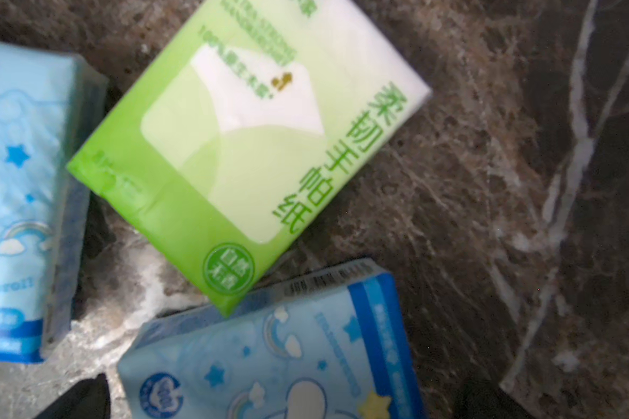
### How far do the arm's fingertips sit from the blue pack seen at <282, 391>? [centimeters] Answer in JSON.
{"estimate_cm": 0.5}

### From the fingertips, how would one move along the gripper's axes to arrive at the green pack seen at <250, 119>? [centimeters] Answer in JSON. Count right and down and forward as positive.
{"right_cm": -0.7, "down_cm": -6.4, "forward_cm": 1.7}

